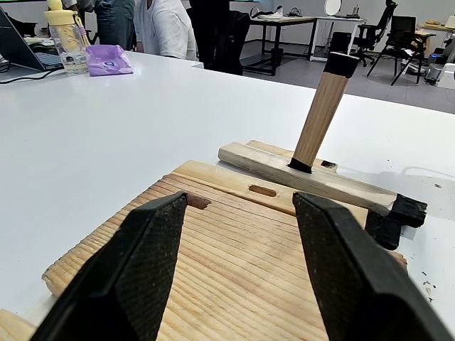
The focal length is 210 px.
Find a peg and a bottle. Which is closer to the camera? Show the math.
Peg: pixel (320, 114), depth ≈ 22.6 cm
Bottle: pixel (67, 42), depth ≈ 60.1 cm
Comparison: 22.6 < 60.1
Answer: peg
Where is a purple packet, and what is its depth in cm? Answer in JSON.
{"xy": [109, 60], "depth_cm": 63.4}
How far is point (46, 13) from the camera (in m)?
0.547
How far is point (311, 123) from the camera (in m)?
0.235
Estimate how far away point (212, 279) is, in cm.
15.5
